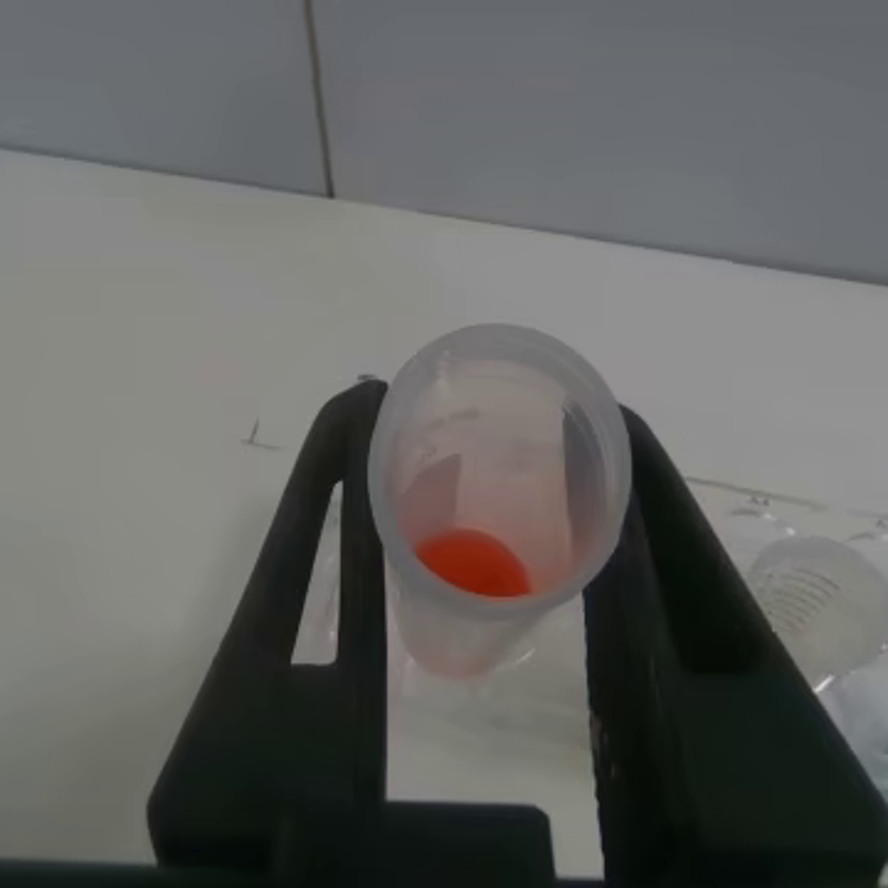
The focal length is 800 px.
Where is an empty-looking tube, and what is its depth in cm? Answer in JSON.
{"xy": [820, 600], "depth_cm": 18.3}
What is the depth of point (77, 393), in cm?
37.1
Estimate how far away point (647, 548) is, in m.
0.095
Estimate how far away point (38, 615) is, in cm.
31.3
